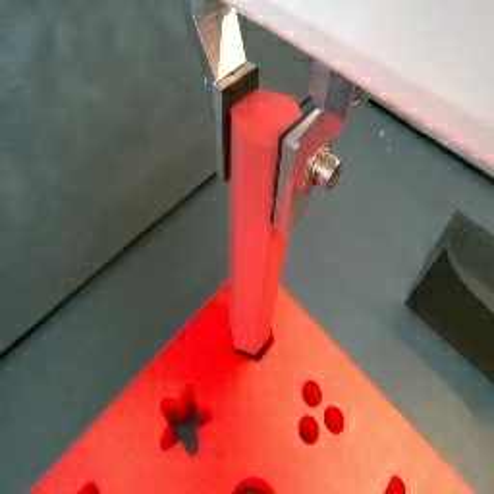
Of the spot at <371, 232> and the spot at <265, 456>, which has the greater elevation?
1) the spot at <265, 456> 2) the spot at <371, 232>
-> 1
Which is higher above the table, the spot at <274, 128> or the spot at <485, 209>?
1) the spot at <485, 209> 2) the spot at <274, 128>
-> 2
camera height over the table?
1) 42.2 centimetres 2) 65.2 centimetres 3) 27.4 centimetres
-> 3
